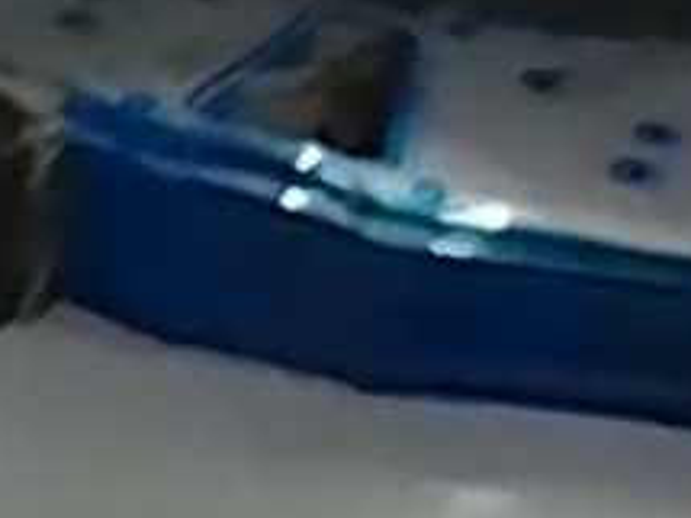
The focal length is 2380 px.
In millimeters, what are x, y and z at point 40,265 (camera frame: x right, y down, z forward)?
(-88, 2, 704)

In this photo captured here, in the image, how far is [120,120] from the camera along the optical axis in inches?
27.42

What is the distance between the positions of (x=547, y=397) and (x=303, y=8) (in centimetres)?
14.6

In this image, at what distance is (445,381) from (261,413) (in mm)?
53

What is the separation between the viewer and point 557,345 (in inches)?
26.83

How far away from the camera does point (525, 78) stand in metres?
0.740

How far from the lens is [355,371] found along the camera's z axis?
698mm

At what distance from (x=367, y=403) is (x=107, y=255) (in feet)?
0.284

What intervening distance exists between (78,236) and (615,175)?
159 millimetres

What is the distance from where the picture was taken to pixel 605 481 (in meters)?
0.667

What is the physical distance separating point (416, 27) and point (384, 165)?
69 millimetres

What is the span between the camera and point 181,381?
69.9 centimetres

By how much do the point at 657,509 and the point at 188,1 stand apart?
22.1 cm

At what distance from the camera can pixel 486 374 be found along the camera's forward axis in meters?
0.687

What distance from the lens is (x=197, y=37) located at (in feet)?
2.417

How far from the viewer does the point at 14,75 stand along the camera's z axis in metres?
0.710

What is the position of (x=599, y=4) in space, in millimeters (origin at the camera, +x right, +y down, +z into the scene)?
(87, -88, 817)

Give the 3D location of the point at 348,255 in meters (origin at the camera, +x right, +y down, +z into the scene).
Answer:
(0.001, -0.001, 0.682)
